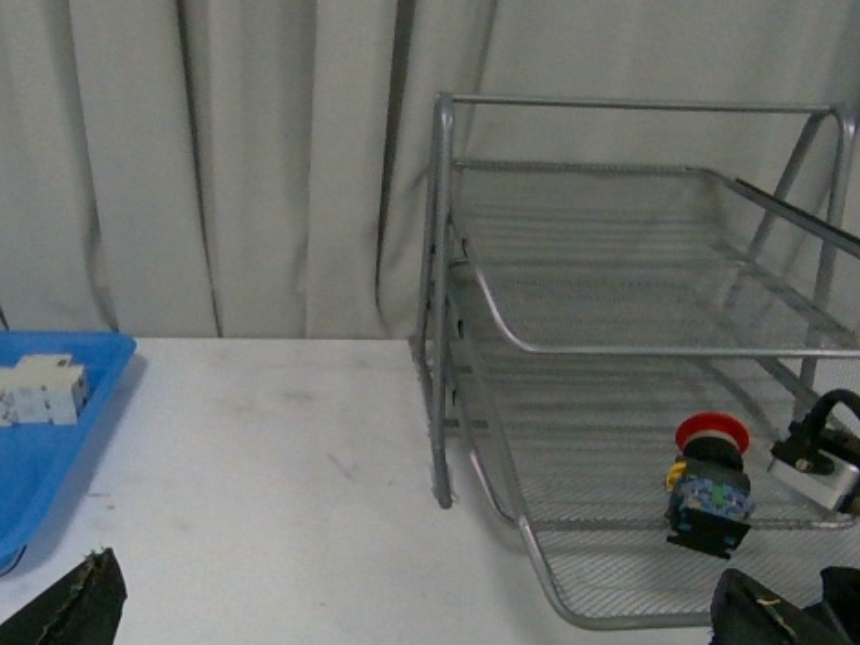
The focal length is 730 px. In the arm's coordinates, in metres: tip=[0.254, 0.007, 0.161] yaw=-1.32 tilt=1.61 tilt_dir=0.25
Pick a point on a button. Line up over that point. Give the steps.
Button: at (709, 481)
Going straight down, the gripper lands: below the picture
Error right in the picture ≈ 0.190 m
Error up in the picture ≈ 0.236 m
Picture right, in the arm's axes = (cos(yaw), sin(yaw)) = (cos(-1.32), sin(-1.32)) = (0.248, -0.969)
Picture up, in the arm's axes = (-sin(yaw), cos(yaw)) = (0.969, 0.248)
Move = error right · picture right + error up · picture up = 0.190 · (0.248, -0.969) + 0.236 · (0.969, 0.248) = (0.276, -0.126) m
Target = tip + move = (0.254, 0.007) + (0.276, -0.126) = (0.530, -0.119) m
Length of the move = √(0.276² + (-0.126)²) = 0.303 m
Lined up to begin with (within 0.02 m)? 0.303 ≥ 0.02, so no
